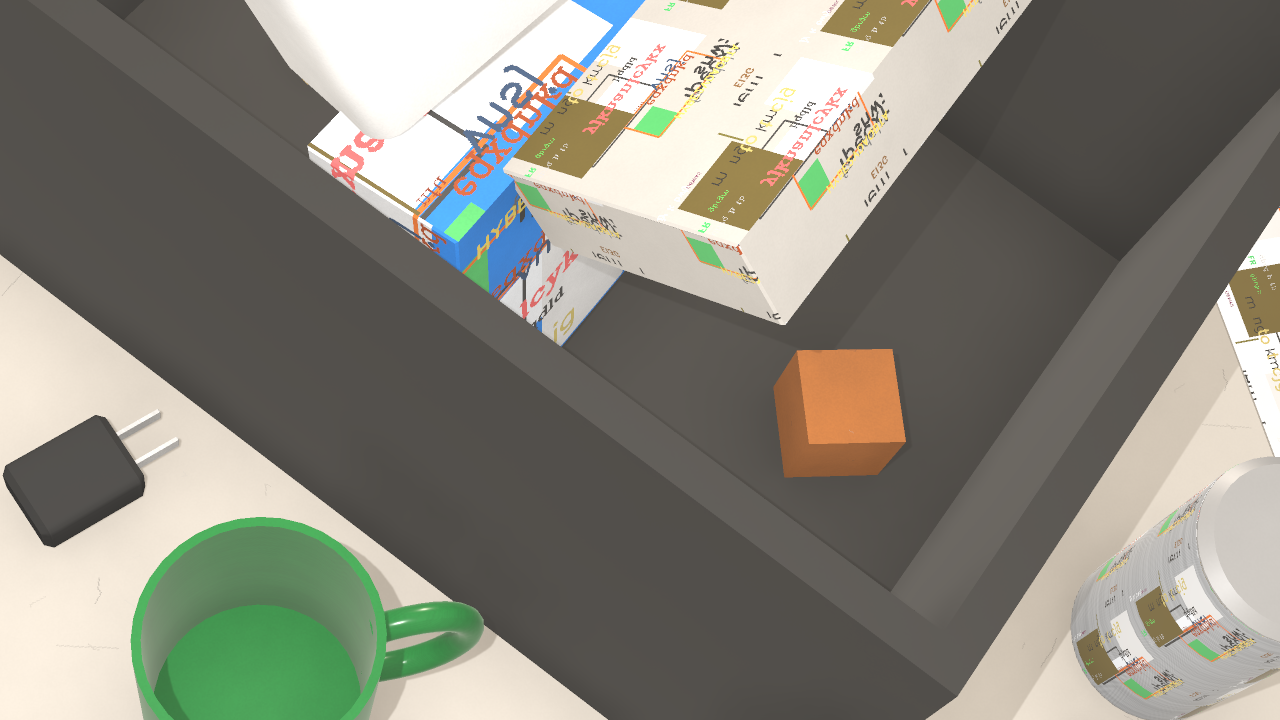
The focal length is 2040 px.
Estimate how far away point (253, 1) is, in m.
0.62
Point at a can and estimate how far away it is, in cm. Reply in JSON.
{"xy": [1189, 602], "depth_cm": 68.6}
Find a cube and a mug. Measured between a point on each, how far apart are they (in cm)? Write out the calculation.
Cube: pixel (838, 412), depth ≈ 75.7 cm
Mug: pixel (278, 628), depth ≈ 72.5 cm
Gap in the image plane ≈ 21.6 cm
Depth gap = 75.7 - 72.5 = 3.2 cm
Total distance = √(gap in the image plane² + depth gap²) = √(21.6² + 3.2²) = 21.8 cm
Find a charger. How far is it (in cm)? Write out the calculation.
Pixel: (79, 477)
Opposite edges: (72, 428), (119, 509)
Size in the image = √((119 - 72)² + (509 - 428)²) = 94 px
Physical size ≈ 3.3 cm
Distance from the camera = focal length × physical size / size in the image = 2040 × 3.3 / 94 = 71.6 cm
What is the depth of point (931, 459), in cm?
79.8
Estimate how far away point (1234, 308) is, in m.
1.66
